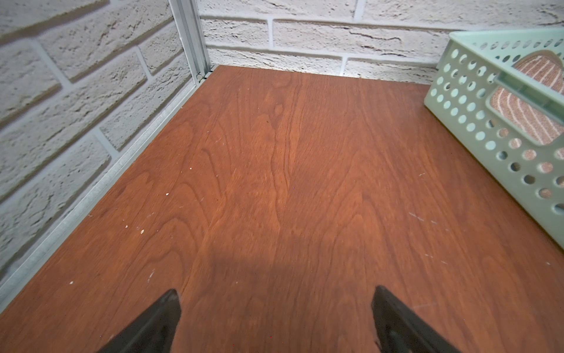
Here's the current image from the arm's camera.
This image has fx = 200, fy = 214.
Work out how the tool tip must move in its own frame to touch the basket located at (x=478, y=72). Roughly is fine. Right: 0.23 meters, up: 0.09 meters, forward: 0.19 meters.
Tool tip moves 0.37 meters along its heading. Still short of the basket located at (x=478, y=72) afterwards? Nope.
